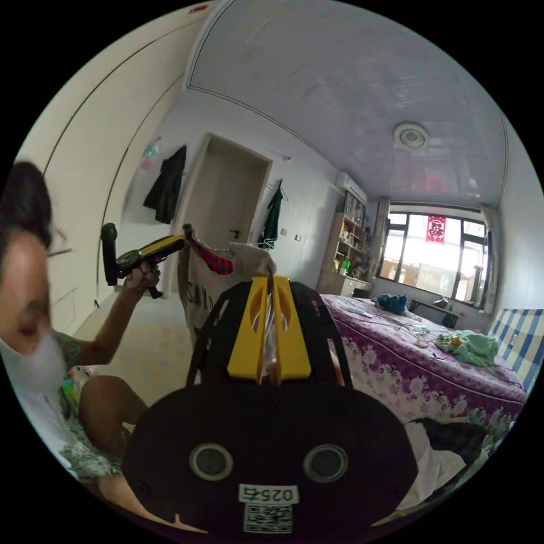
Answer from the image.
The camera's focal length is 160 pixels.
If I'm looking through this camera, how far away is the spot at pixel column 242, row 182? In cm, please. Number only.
221.1
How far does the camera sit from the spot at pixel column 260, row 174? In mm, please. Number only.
2205
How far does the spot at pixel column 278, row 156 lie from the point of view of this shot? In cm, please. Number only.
213.1
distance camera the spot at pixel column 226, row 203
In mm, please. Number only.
2185
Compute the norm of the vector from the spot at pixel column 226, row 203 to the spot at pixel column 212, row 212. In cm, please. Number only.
25.5
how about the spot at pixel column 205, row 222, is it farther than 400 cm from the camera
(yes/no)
No
